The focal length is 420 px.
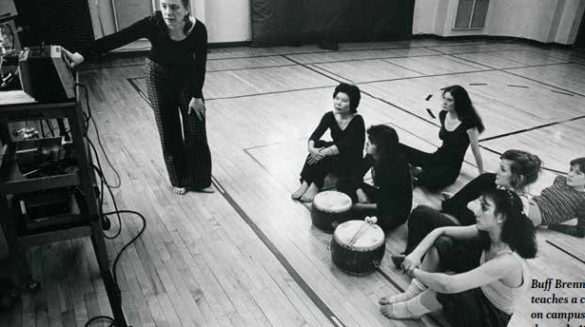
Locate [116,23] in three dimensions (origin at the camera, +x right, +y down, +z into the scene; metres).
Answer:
(-3.04, -2.43, 7.23)

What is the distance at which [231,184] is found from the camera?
3491mm

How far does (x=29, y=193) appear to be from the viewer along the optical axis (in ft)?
7.30

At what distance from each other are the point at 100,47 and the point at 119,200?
1163mm

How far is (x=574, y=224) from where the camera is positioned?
119 inches

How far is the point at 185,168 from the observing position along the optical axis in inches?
129

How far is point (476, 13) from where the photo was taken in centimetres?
1100

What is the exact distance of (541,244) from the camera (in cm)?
292

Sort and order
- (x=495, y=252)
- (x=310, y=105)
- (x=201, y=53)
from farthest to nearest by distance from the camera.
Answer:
(x=310, y=105), (x=201, y=53), (x=495, y=252)

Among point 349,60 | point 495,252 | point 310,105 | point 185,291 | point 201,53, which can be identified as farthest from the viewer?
point 349,60

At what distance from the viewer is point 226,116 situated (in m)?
4.98

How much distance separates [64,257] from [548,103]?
6347 millimetres

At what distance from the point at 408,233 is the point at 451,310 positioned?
0.70 meters

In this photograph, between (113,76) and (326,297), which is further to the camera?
(113,76)

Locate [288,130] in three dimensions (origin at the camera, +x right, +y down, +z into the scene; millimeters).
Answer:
(-42, -362, 4632)

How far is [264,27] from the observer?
8600 mm

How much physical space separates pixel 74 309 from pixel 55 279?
0.99ft

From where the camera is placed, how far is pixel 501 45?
10745 millimetres

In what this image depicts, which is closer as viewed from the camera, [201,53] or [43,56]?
[43,56]

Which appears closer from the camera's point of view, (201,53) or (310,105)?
(201,53)

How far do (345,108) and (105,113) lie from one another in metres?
3.14

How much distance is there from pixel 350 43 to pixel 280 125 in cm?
581

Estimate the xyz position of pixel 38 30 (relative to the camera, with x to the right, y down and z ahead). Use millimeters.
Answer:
(-3802, -1987, 6252)
